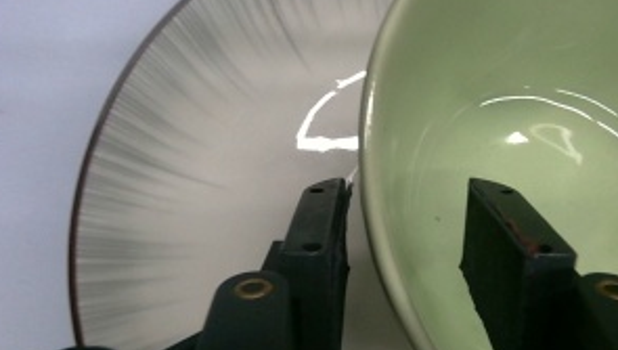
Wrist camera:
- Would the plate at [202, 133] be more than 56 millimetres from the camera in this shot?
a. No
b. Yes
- b. Yes
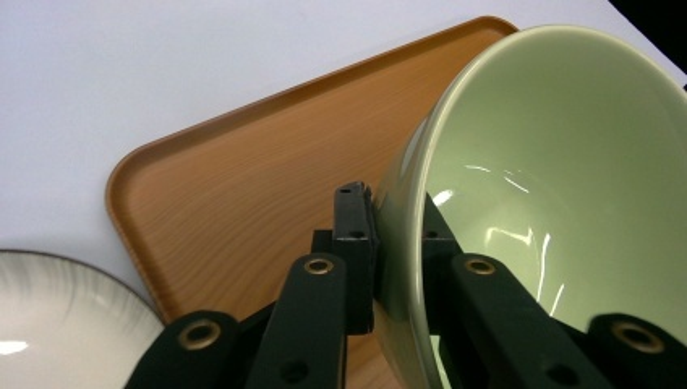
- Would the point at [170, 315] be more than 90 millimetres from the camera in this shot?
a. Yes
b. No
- a. Yes
